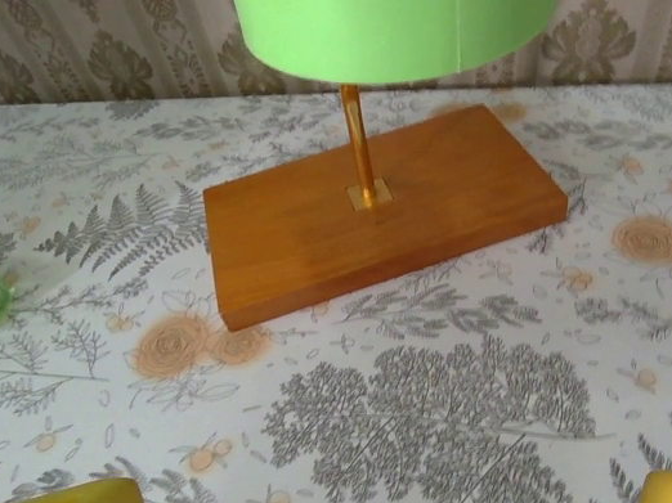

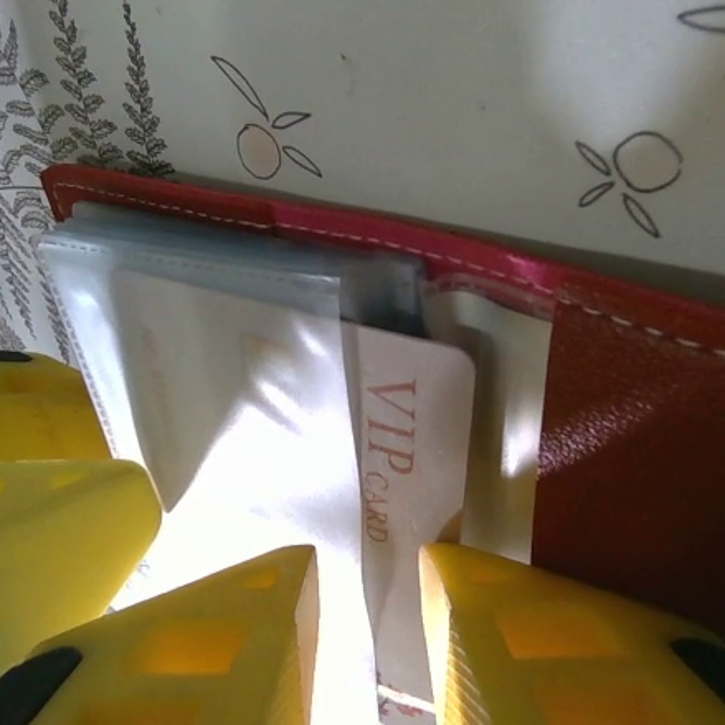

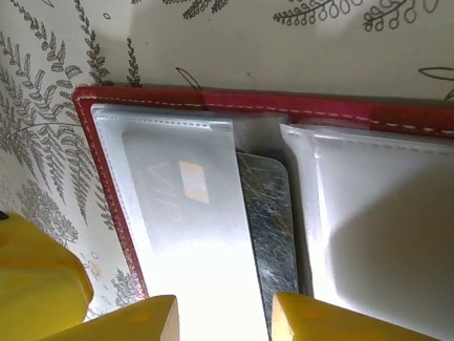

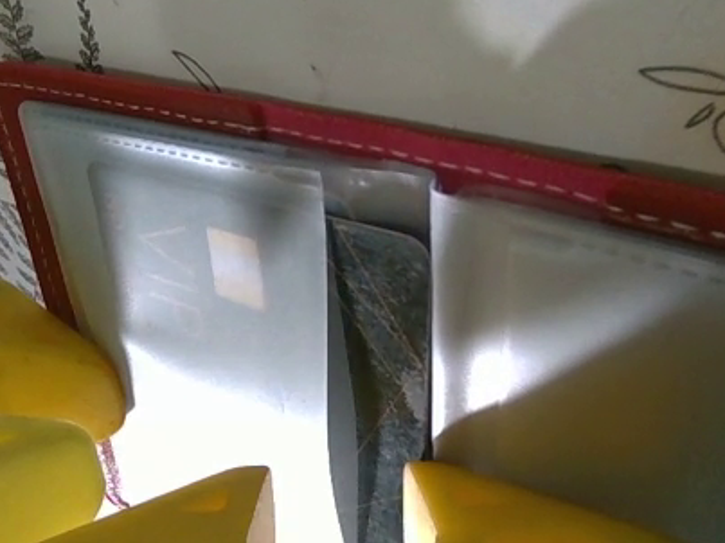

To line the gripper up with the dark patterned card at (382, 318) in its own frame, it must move 2.5 centimeters up.
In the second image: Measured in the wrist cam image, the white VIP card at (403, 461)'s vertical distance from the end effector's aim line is 1.9 centimeters up.
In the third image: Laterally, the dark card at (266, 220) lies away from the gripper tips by 0.9 centimeters to the right.
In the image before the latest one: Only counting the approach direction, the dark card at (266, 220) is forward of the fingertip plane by 0.9 centimeters.
